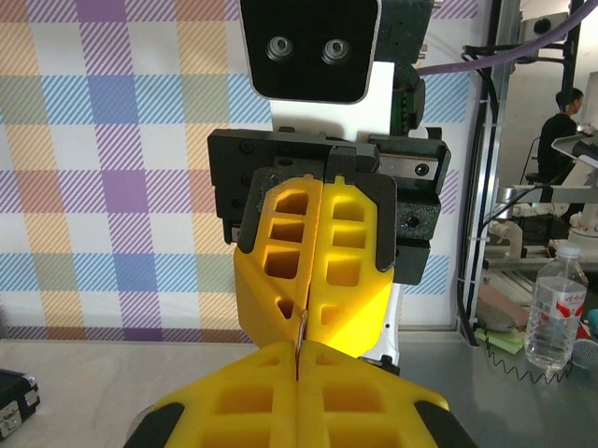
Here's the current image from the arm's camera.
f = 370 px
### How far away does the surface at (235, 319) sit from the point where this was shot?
806 mm

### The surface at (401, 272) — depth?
171 mm

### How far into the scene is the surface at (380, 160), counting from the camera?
159 mm

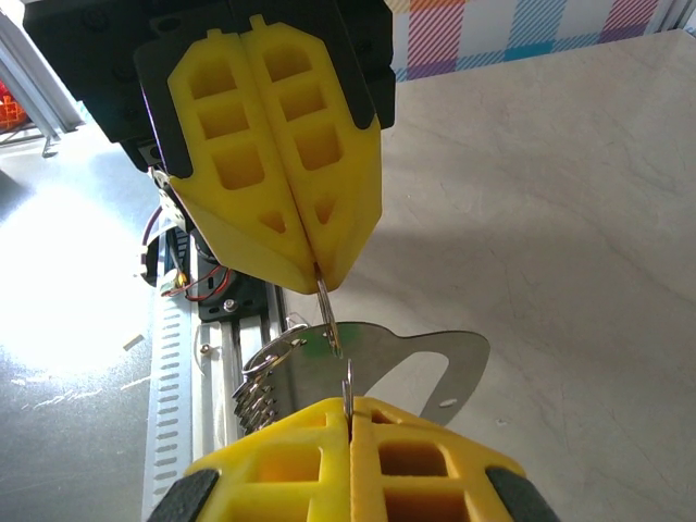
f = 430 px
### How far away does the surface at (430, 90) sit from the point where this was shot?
642 mm

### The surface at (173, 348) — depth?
421 mm

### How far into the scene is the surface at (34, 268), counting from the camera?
493 mm

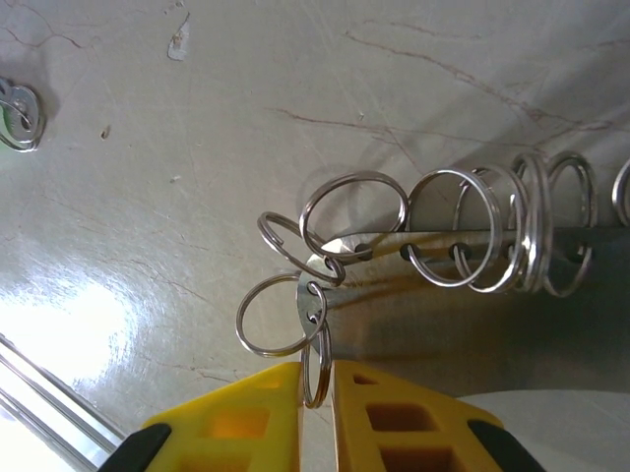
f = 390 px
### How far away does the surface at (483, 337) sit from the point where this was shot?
83 mm

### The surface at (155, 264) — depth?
125 mm

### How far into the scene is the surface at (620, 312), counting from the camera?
69 mm

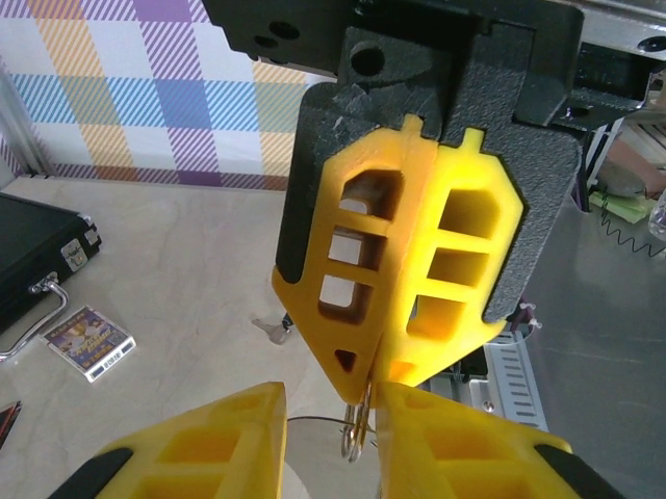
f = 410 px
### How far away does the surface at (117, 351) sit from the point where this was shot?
449 mm

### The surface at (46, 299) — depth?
517 mm

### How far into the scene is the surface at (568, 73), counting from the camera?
71 mm

